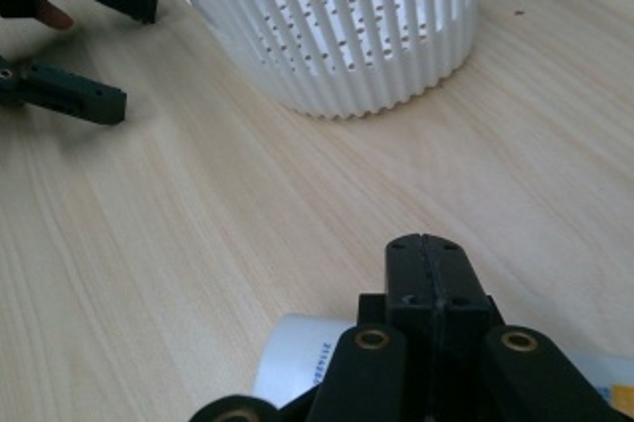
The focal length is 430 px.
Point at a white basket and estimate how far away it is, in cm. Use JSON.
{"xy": [341, 56], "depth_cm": 17.2}
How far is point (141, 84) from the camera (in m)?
0.253
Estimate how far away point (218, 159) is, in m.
0.214
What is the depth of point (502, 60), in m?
0.205
